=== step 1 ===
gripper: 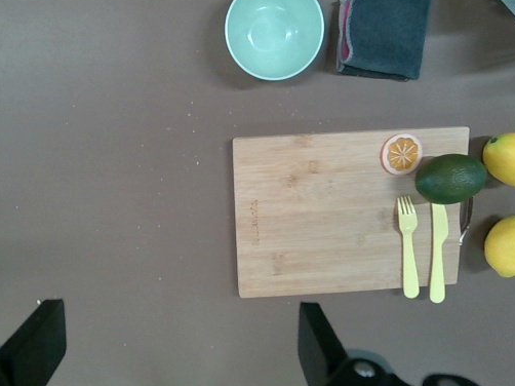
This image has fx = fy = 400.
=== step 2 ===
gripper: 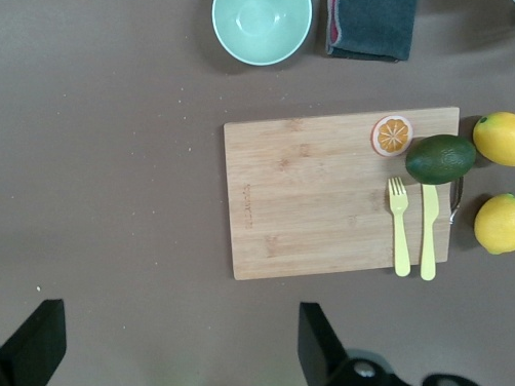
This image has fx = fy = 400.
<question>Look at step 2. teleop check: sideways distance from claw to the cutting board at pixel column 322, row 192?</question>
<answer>17.3 centimetres to the right.</answer>
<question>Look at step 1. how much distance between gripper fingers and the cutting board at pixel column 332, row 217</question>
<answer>44.0 centimetres.</answer>
